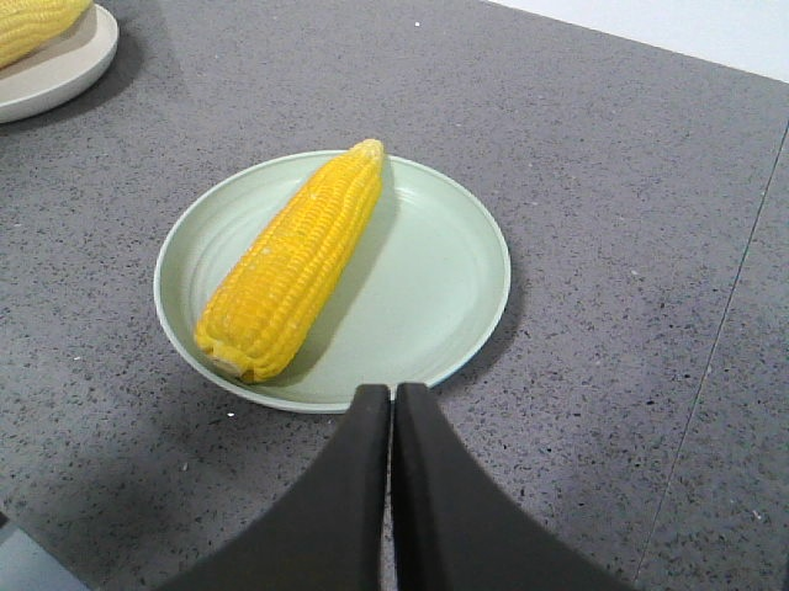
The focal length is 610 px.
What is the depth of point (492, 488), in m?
0.082
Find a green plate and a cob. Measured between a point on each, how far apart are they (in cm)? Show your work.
Green plate: pixel (414, 307), depth ≈ 32.1 cm
Cob: pixel (255, 320), depth ≈ 28.1 cm
Offset across the image ≈ 7.4 cm
Depth offset = 32.1 - 28.1 = 4.0 cm
Total distance = sqrt(offset across the image^2 + depth offset^2) = sqrt(7.4^2 + 4.0^2) = 8.4 cm
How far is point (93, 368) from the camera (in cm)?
30.1
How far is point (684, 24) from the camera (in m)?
0.545
